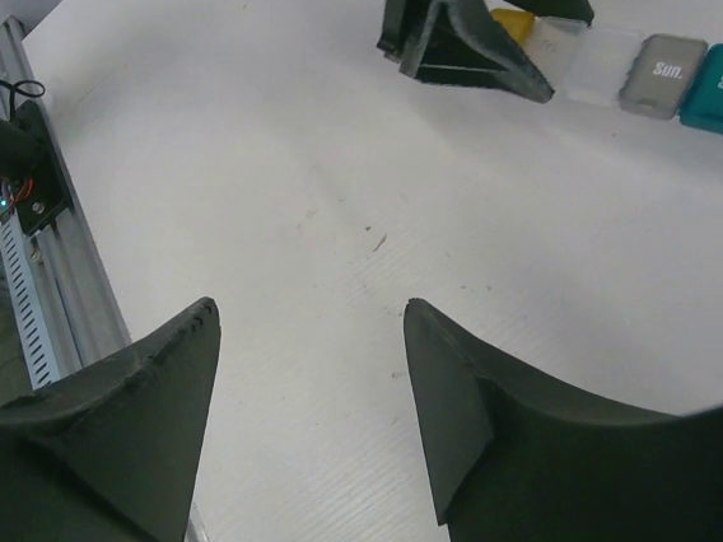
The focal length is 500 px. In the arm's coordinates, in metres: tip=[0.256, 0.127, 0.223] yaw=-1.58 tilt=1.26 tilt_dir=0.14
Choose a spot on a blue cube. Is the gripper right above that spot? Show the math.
Blue cube: pixel (701, 112)
Where the gripper would land: (445, 375)
Offset right in the image ≈ 0.148 m
Offset up in the image ≈ 0.111 m
Image right, in the arm's axes = (cos(yaw), sin(yaw)) = (cos(-1.58), sin(-1.58)) = (-0.009, -1.000)
Image up, in the arm's axes = (-sin(yaw), cos(yaw)) = (1.000, -0.009)
Move = offset right × image right + offset up × image up = 0.148 × (-0.009, -1.000) + 0.111 × (1.000, -0.009) = (0.110, -0.149) m
Goal = tip + move = (0.256, 0.127) + (0.110, -0.149) = (0.366, -0.022) m
Length of the move = √(0.110² + (-0.149)²) = 0.185 m
Lined up (within 0.02 m)? 0.185 ≥ 0.02, so no
